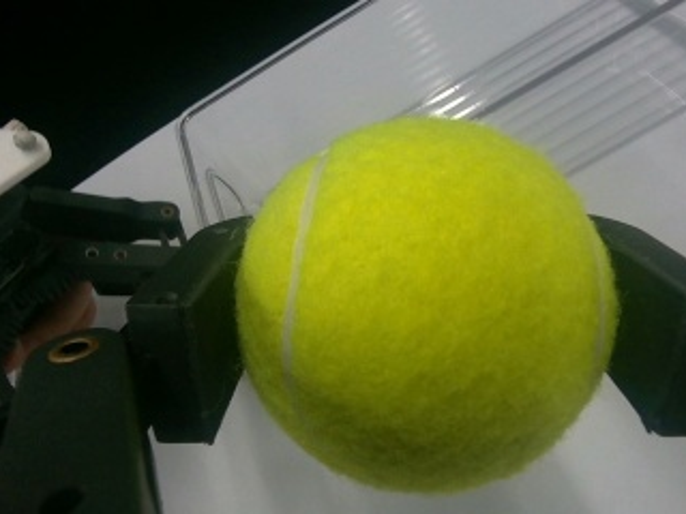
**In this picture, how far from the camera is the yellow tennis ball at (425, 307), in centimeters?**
6.4 centimeters from the camera.

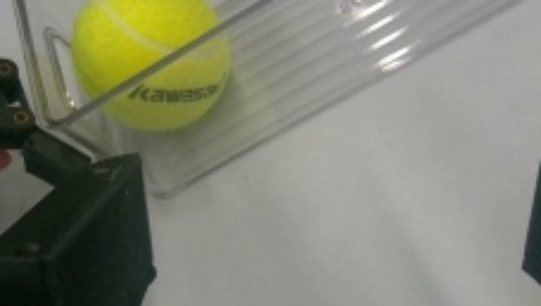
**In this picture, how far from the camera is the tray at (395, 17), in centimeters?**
25.1 centimeters from the camera.

